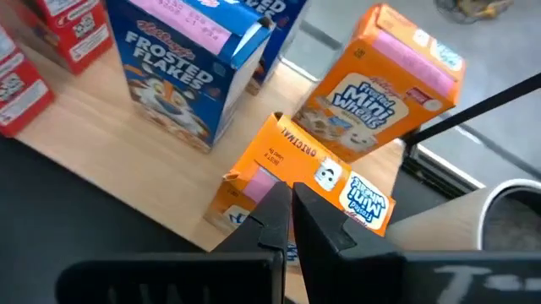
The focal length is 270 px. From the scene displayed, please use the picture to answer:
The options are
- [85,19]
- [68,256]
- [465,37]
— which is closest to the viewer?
[85,19]

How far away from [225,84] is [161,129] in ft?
0.370

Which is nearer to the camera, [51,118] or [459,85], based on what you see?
[459,85]

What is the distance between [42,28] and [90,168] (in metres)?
0.099

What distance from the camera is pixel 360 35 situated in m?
0.163

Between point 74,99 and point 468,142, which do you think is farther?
point 468,142

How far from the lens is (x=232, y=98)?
165 mm

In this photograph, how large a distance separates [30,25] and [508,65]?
9.191ft

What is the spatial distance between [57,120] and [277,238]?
223 mm

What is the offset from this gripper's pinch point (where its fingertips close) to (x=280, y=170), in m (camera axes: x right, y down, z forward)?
(-0.006, -0.010, 0.012)

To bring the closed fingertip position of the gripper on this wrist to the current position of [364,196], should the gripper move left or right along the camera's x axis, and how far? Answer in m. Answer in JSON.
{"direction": "right", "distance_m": 0.036}

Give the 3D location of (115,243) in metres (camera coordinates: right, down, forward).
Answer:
(-0.129, 0.078, 0.230)

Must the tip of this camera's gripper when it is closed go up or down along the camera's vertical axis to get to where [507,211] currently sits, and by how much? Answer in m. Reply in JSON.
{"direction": "down", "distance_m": 0.027}

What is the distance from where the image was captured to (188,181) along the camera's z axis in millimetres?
222

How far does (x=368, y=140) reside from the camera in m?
0.226

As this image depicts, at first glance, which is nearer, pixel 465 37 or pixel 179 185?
pixel 179 185

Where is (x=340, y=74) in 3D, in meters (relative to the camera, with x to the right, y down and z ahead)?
(0.048, -0.051, 0.186)

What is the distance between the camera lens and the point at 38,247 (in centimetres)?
21.4

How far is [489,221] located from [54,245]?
330mm

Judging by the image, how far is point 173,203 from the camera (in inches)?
8.40

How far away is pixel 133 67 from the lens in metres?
0.170

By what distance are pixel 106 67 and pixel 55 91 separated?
0.043 meters

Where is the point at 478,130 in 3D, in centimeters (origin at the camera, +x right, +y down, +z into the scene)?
(130.7, -12.5, 170.5)

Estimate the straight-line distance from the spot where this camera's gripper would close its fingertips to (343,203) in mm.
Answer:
31

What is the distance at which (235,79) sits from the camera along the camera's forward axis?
13.9cm

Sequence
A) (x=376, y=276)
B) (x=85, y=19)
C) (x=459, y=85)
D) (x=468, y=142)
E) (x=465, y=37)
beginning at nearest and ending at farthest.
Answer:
(x=376, y=276)
(x=459, y=85)
(x=85, y=19)
(x=468, y=142)
(x=465, y=37)

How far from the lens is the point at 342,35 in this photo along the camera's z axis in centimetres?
164.8
